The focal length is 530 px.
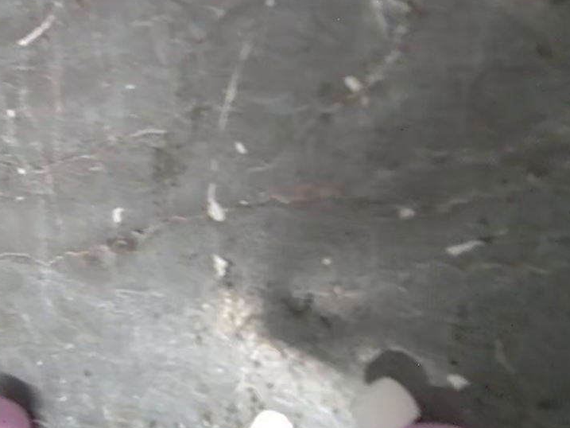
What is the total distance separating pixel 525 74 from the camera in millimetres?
95

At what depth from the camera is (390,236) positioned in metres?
0.109

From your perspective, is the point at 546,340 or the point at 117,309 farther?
the point at 117,309

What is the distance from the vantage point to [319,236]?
0.114 metres

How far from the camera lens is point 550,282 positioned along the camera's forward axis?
0.330 feet

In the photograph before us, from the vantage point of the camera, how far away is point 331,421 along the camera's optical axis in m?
0.123

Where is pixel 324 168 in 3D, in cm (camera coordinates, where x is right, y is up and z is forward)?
(0.7, 0.9, 11.1)

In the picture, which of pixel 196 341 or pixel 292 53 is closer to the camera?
pixel 292 53

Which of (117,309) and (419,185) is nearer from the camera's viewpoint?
(419,185)

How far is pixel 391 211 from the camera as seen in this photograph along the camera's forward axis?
10.8 centimetres

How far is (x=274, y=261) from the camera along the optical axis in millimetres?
119

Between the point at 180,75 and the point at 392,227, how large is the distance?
5.5 cm

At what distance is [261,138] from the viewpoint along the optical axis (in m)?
0.114

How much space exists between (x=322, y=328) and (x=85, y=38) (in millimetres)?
84

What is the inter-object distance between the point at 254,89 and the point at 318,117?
1.5cm

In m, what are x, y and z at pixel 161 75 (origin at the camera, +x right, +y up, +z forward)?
(-0.029, 0.029, 0.120)

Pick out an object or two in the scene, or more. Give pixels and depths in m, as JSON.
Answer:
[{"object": "floor", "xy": [331, 67], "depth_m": 0.106}]

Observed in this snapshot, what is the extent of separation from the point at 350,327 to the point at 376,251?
1.7 cm
